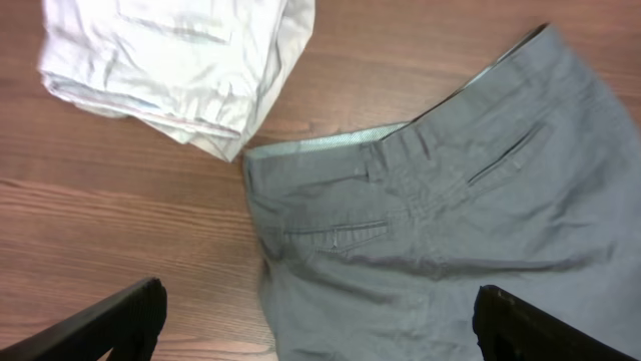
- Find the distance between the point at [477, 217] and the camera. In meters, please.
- Around 0.414 m.
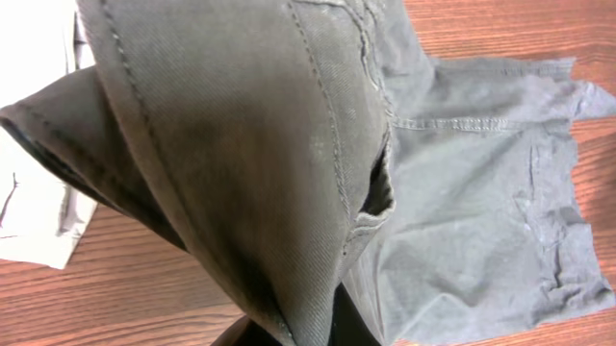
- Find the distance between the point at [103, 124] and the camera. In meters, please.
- Around 0.080 m.
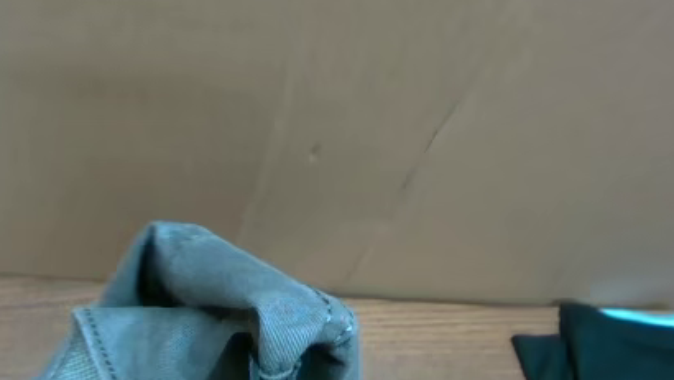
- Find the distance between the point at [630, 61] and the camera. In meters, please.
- Around 0.414 m.
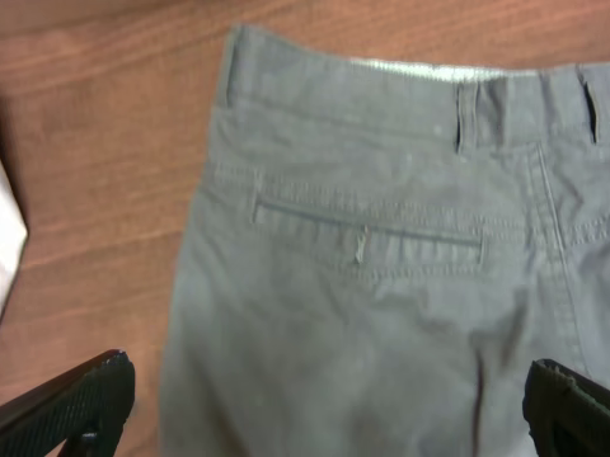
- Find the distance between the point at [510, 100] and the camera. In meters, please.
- Around 0.256 m.
